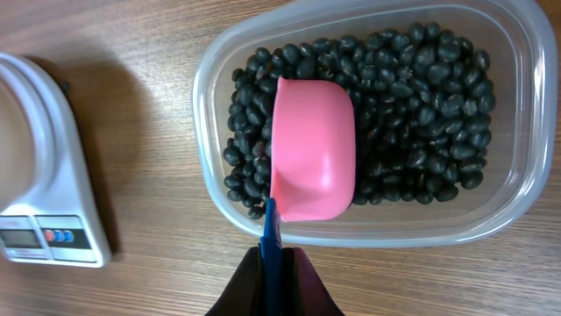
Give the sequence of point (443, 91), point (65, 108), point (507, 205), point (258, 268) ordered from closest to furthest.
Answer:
point (258, 268)
point (507, 205)
point (443, 91)
point (65, 108)

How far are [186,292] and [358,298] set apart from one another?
6.59 inches

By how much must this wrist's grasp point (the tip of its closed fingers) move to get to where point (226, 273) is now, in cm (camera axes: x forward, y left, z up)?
(16.8, 4.7, -7.3)

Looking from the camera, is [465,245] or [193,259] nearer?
[465,245]

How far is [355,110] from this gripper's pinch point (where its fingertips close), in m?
0.090

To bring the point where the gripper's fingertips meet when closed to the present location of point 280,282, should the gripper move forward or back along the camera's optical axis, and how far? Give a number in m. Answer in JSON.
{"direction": "back", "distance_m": 0.018}

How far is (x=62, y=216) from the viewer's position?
27.8cm

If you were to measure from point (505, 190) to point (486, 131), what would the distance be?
3.3 cm

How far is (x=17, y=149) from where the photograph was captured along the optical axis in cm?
22.7

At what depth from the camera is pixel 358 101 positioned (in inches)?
5.87

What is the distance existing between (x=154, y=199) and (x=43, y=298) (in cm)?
24.2

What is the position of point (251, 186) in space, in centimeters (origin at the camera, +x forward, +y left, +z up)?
(16.3, 1.5, -1.7)

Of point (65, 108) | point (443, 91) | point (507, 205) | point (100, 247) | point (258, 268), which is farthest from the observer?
point (100, 247)

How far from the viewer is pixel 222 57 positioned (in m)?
0.148

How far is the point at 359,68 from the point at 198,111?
3.53 inches

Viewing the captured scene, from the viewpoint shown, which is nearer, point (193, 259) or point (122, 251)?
point (193, 259)

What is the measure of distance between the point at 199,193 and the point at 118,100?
113mm

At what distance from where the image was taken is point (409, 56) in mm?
143

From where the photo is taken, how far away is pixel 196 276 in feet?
0.899

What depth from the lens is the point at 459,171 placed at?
0.147 m

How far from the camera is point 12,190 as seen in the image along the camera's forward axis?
23.4 cm

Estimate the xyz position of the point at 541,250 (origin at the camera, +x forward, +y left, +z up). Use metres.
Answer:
(0.184, -0.172, -0.061)

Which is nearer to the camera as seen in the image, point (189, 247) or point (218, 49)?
point (218, 49)

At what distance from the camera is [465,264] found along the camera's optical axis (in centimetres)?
20.0

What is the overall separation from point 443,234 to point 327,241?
0.185 feet

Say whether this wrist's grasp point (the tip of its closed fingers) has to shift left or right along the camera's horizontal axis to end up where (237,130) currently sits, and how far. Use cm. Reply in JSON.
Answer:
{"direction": "left", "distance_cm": 2.3}

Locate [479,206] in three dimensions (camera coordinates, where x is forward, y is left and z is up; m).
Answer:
(0.191, -0.137, -0.033)
